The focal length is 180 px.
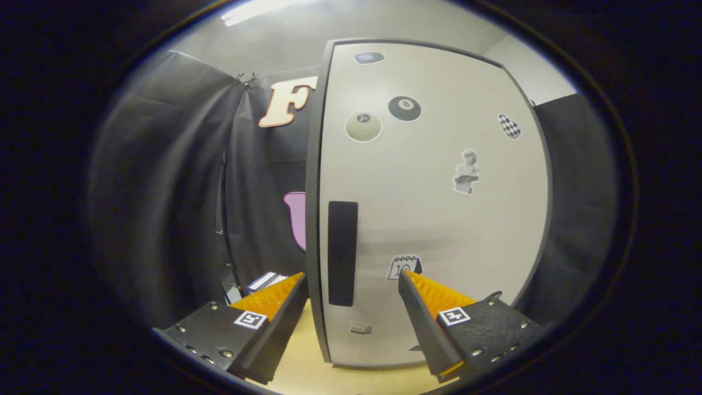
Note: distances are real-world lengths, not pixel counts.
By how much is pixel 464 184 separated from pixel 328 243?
14.8cm

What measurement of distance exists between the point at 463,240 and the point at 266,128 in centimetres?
76.6

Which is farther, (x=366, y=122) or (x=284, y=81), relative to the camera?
(x=284, y=81)

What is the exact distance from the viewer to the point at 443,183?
0.154 meters

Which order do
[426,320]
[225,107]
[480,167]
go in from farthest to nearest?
[225,107] → [480,167] → [426,320]

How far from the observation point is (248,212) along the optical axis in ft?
2.175

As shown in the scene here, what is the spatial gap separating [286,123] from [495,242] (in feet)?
2.392

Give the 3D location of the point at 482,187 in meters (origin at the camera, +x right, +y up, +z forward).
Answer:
(0.128, 0.019, 0.148)

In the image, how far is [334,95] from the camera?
0.162m

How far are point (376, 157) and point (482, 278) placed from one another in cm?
19.9

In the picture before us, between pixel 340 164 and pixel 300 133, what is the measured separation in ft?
1.764

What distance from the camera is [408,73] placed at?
15.0cm

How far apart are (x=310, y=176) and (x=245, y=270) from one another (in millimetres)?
787

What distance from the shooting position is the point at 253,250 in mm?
677

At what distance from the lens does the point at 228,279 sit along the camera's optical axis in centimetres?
65.5

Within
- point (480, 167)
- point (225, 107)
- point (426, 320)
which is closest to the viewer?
point (426, 320)

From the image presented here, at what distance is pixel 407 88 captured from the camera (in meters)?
0.151

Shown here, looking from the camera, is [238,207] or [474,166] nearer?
[474,166]

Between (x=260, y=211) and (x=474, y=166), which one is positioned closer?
(x=474, y=166)

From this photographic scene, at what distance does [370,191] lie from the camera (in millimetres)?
162

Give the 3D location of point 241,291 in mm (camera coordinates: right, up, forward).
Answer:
(-584, -511, 680)

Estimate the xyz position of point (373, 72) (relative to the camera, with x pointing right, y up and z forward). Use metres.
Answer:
(0.021, 0.180, 0.155)

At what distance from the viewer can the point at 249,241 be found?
26.48 inches
